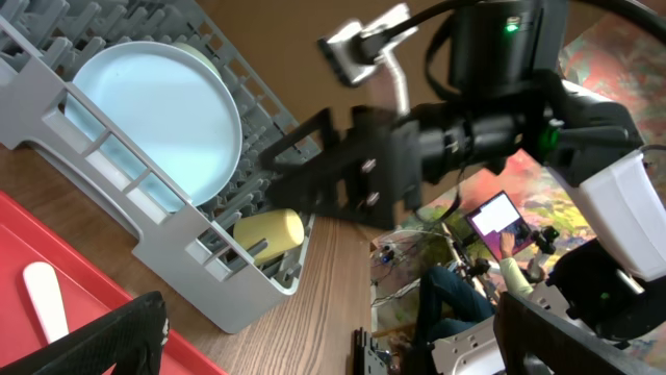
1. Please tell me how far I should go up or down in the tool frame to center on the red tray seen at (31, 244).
down: 0.105 m
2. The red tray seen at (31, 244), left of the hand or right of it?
left
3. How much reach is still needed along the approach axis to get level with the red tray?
~0.176 m
